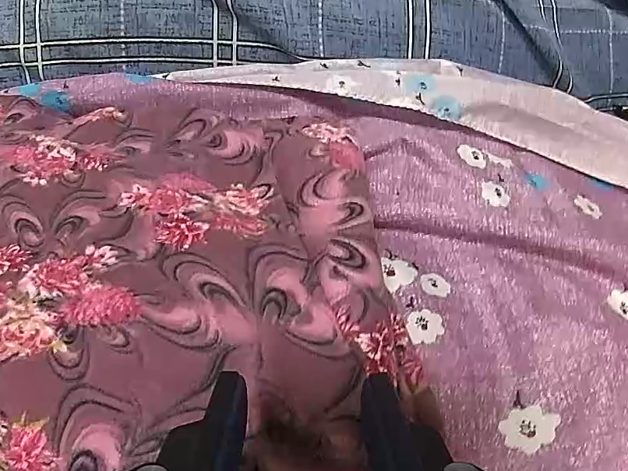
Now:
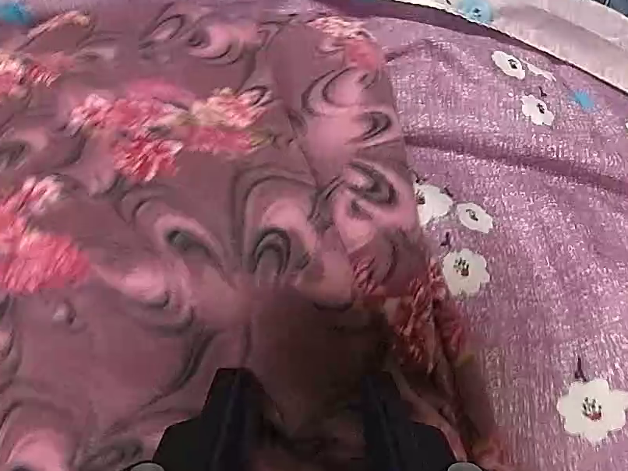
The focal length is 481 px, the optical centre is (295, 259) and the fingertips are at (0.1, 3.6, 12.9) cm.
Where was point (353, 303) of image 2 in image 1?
[335, 338]
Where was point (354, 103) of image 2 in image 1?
[336, 196]
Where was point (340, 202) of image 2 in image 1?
[324, 268]
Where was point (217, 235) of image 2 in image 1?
[236, 287]
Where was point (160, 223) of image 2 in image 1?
[193, 278]
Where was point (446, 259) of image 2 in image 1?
[409, 317]
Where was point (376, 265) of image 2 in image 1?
[352, 311]
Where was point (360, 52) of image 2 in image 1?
[343, 155]
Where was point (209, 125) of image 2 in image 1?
[228, 212]
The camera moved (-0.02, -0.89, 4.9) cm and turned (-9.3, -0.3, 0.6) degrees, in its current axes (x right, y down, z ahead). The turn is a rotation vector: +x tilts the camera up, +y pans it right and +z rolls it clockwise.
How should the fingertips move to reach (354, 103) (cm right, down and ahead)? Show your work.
In image 1: (336, 196)
Lens distortion: too large to triangulate
Depth ~ 15.1 cm
Right of the camera ~ 1.9 cm
Down from the camera ~ -5.1 cm
From the fingertips = (right, down, depth) - fingertips = (1.9, -5.1, 15.1) - (0.1, 3.6, 12.9) = (1.8, -8.7, 2.2) cm
Would the fingertips close on that exact spot? no
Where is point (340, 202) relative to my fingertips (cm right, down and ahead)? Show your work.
In image 1: (324, 268)
Lens distortion: small
Corrected for the turn = (324, 268) rotated by (9.3, 0.3, -0.6) degrees = (327, 189)
Shift in x = 327 - 340 = -13 px
Pixels from centre = 327 - 295 = 32 px
Depth = (focal length * move right - pixels from centre * move ahead) / shift = (481 * (-0.02) - 32 * 4.9) / (-13) = (-9.62 - 156.8) / (-13) = -166.42 / (-13) = 12.8 cm
Right of the camera = (x - centre x) * depth / focal length = (340 - 295) * 12.8 / 481 = 1.2 cm
Down from the camera = (y - centre y) * depth / focal length = (202 - 259) * 12.8 / 481 = -1.5 cm
From the fingertips = (right, down, depth) - fingertips = (1.2, -1.5, 12.8) - (0.1, 3.6, 12.9) = (1.1, -5.1, -0.1) cm
Would the fingertips close on that exact spot? no
